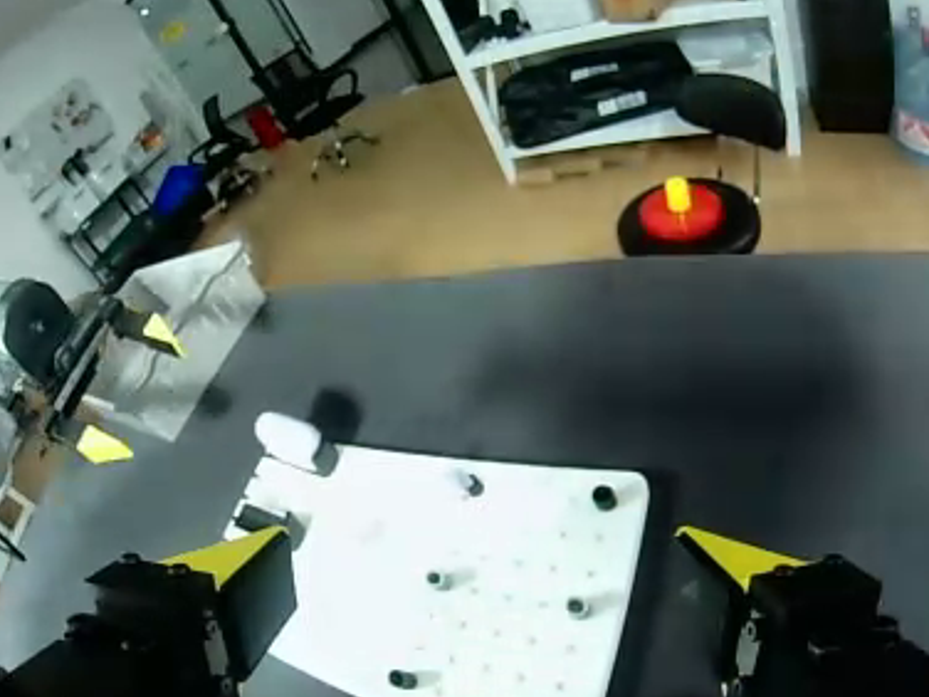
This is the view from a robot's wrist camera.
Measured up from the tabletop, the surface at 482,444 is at 0.0 cm.
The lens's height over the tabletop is 26.4 cm.
